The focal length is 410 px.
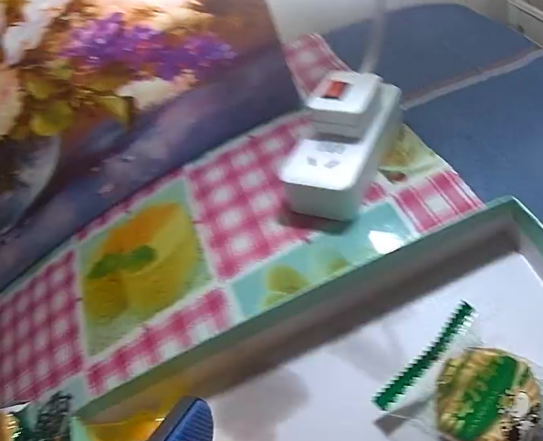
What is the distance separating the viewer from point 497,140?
0.260m

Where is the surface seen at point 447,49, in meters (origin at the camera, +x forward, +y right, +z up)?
(0.349, 0.161, 0.175)

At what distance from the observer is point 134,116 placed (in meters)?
0.317

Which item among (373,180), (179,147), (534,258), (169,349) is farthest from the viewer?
(179,147)

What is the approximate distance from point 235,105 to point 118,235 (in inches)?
5.62

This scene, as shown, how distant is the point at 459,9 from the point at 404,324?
0.397m

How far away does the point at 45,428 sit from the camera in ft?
0.800

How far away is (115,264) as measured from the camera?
308mm

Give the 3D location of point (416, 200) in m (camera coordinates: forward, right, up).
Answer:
(0.248, 0.092, 0.014)

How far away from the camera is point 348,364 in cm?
19.9

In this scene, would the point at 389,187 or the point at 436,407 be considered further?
the point at 389,187

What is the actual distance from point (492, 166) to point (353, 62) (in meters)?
0.180

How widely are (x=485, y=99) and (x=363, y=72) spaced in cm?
10.8

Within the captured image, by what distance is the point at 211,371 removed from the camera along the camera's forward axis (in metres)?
0.213

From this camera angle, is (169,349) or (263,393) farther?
(169,349)

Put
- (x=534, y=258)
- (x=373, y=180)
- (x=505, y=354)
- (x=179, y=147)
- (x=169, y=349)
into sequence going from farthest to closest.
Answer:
(x=179, y=147)
(x=373, y=180)
(x=169, y=349)
(x=534, y=258)
(x=505, y=354)

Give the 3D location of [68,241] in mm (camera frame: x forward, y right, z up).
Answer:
(352, -195, -12)

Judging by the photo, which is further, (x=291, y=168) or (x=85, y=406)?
(x=291, y=168)

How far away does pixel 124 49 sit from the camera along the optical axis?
11.30 inches

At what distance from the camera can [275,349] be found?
0.214 meters

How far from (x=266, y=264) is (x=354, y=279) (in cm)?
6.9

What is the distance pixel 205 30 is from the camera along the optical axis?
29.5cm

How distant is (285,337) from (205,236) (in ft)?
0.350
